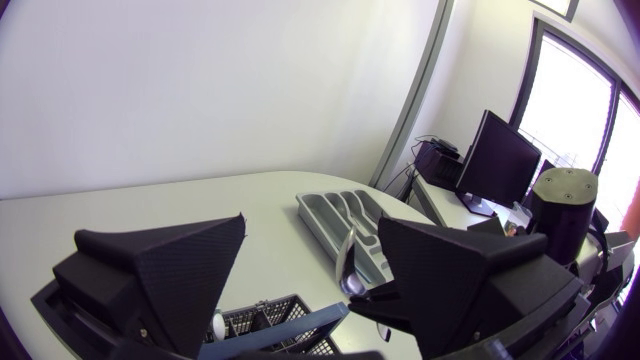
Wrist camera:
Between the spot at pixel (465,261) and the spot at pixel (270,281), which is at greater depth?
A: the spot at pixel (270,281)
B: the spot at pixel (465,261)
A
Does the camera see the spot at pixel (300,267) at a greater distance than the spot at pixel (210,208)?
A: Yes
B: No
B
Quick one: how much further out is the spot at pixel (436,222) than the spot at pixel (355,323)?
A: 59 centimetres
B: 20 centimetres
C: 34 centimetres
A
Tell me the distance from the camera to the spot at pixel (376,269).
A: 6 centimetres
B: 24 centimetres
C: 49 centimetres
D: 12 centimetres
C
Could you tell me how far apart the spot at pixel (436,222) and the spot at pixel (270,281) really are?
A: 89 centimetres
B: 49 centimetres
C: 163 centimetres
A
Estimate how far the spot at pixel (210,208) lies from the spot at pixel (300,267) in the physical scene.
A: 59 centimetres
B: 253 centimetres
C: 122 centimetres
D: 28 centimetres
D
